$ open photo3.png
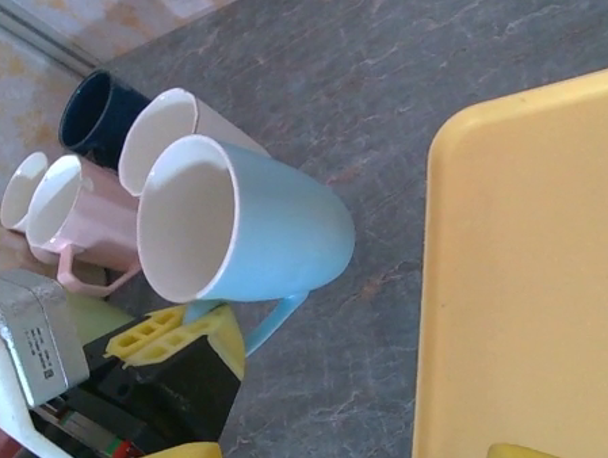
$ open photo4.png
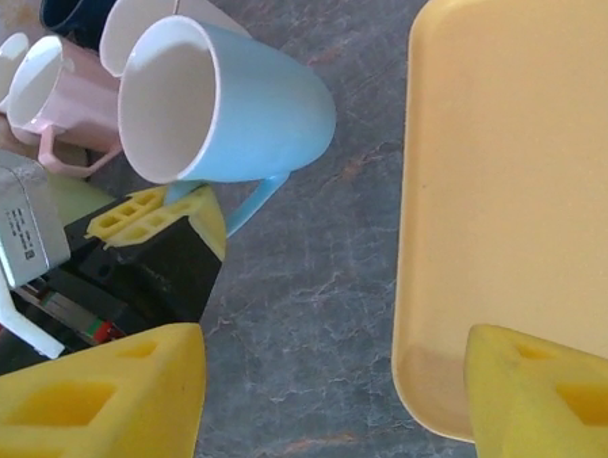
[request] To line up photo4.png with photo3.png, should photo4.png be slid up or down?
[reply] down
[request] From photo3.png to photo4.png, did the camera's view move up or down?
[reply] down
